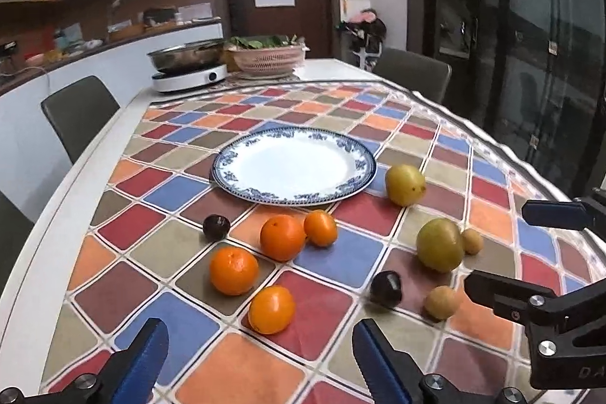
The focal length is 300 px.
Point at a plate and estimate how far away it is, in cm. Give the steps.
Pixel: (286, 166)
Opposite edges: (212, 166), (376, 166)
Size in pixels = 376 − 212 = 164 px
Actual size ≈ 21.6 cm
Depth = focal length × actual size ÷ size in pixels = 300 × 21.6 ÷ 164 = 39.5 cm
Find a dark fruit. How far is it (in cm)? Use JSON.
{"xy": [384, 286], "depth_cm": 21.0}
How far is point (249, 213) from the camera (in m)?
0.325
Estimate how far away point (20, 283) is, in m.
0.273
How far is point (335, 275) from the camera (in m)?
0.251
